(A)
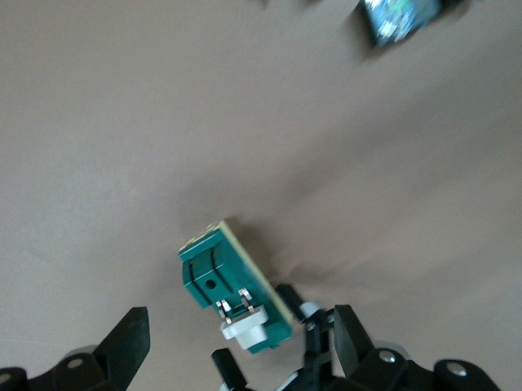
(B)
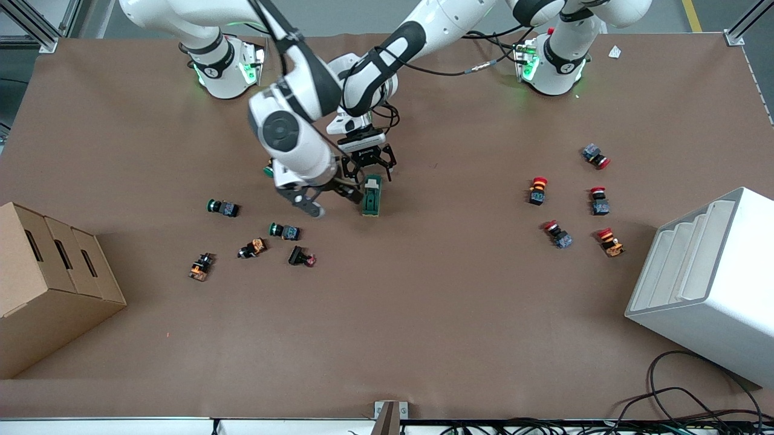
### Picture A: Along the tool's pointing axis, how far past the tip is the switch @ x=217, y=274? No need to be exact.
79 mm

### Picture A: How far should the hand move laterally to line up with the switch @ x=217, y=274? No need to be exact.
left by 24 mm

